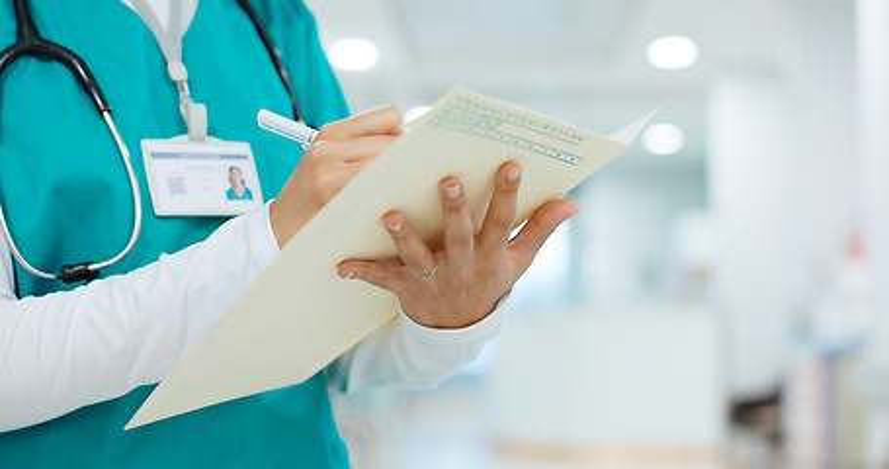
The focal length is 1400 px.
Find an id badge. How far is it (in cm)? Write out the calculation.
Position in the image: (202, 178)
Edges: (145, 170), (258, 184)
Size in the image = sqrt((258 - 145)^2 + (184 - 170)^2) = 114 px
True size: about 9.5 cm
Depth = focal length * true size / size in the image = 1400 * 9.5 / 114 = 116.7 cm
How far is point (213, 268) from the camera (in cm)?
98.4
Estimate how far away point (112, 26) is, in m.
1.17
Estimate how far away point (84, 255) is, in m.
1.10
